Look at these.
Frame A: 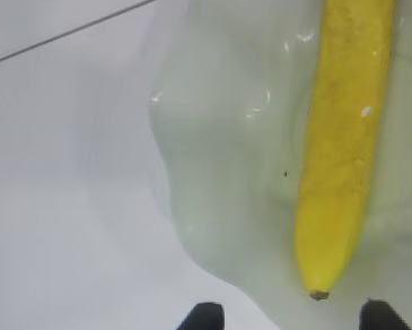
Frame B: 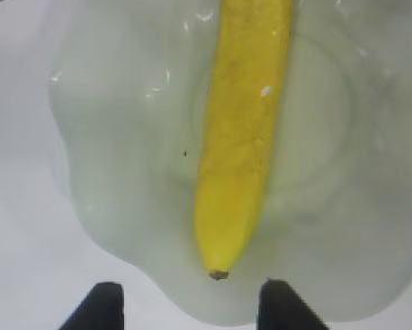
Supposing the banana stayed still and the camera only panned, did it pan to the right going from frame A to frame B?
yes

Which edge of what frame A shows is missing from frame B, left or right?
left

